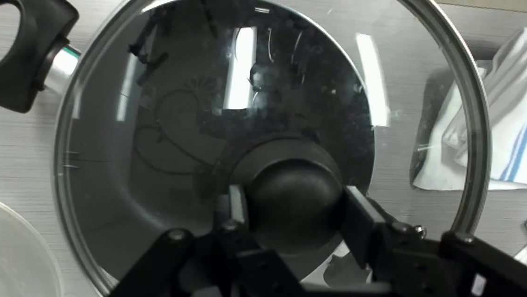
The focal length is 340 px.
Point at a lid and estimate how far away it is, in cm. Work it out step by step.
Location: (221, 86)
Edge pixels: (55, 158), (480, 84)
Apparent size = √((480 - 55)² + (158 - 84)²) = 431 px
Actual size ≈ 24.3 cm
Depth = focal length · actual size / apparent size = 340 · 24.3 / 431 = 19.2 cm
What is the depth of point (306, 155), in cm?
15.3
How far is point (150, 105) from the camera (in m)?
0.189
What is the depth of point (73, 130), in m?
0.191
